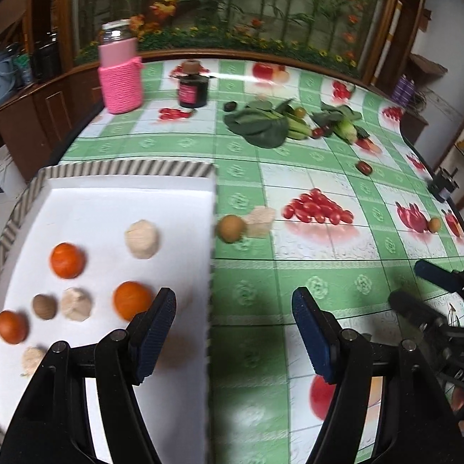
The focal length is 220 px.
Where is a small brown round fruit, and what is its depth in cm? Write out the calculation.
Location: (231, 227)
Opposite edges: (224, 241), (236, 215)
Apparent span = √((236 - 224)² + (241 - 215)²) = 29 px
Physical span ≈ 2.5 cm
Depth = focal length × physical span / apparent span = 220 × 2.5 / 29 = 19.0 cm
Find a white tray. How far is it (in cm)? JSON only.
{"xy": [86, 205], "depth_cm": 20.3}
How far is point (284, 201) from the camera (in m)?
0.241
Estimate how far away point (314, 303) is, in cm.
9.6
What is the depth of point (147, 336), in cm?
7.5
